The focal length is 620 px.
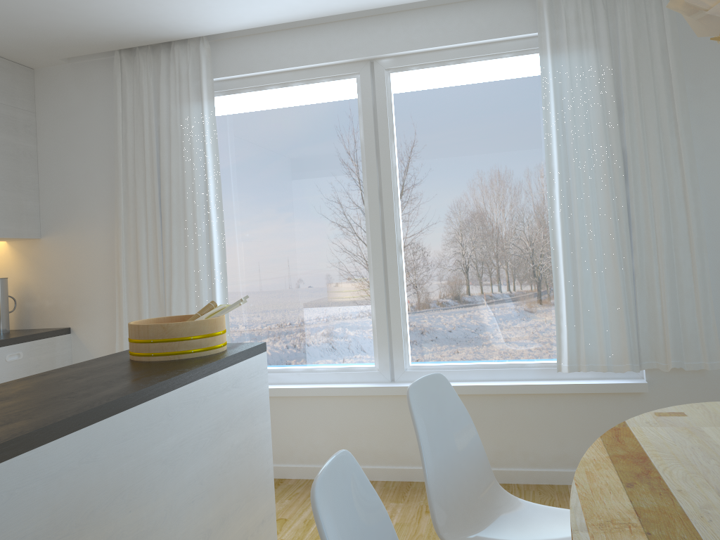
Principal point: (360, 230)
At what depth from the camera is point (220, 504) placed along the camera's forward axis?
7.15 ft

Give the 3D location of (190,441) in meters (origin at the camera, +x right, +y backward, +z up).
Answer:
(-0.55, -2.02, -0.68)

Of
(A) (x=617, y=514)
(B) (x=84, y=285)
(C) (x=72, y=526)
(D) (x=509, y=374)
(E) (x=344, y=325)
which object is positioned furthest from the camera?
(B) (x=84, y=285)

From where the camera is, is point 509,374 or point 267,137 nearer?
point 509,374

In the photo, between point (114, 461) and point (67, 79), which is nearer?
point (114, 461)

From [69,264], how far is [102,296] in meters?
0.33

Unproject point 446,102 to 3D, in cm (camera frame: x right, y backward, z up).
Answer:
(50, -365, 75)

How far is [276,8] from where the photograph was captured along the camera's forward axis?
11.4 ft

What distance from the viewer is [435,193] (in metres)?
3.64

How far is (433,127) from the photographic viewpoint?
3657 millimetres

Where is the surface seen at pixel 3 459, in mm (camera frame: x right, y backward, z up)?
(-740, -1291, -475)

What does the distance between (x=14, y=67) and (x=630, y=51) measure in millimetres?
3756

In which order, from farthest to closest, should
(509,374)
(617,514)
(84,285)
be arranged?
1. (84,285)
2. (509,374)
3. (617,514)

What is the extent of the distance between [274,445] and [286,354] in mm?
538

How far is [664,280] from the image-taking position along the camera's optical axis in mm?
3154

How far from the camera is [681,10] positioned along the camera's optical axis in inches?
47.3

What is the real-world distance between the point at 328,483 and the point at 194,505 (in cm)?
107

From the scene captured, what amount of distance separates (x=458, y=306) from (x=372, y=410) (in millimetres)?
781

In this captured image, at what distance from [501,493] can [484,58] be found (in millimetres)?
2436

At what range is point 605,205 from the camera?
10.6ft

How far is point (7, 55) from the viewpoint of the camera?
12.9ft

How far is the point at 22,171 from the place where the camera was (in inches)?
160

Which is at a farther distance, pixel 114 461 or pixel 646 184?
pixel 646 184
